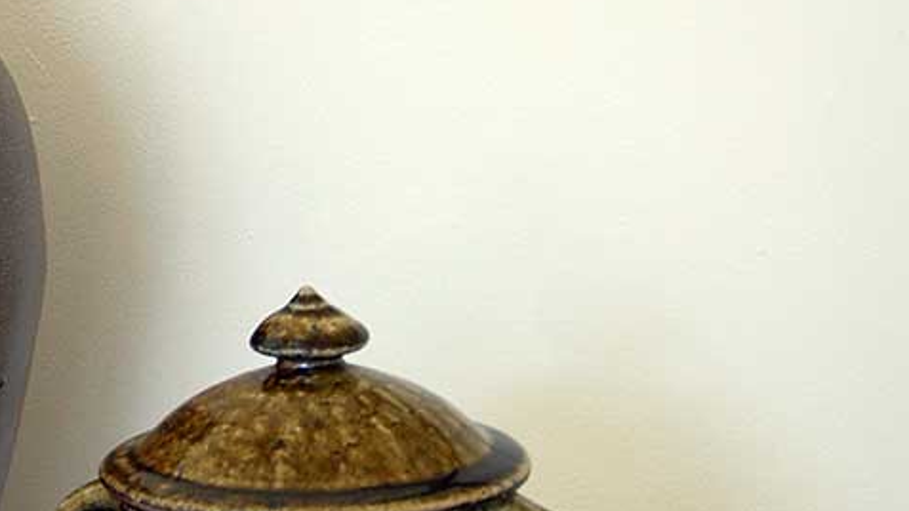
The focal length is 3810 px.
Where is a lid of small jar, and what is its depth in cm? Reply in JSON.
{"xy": [311, 435], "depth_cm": 124.8}
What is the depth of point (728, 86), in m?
1.47
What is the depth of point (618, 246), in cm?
150.2
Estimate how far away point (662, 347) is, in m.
1.50
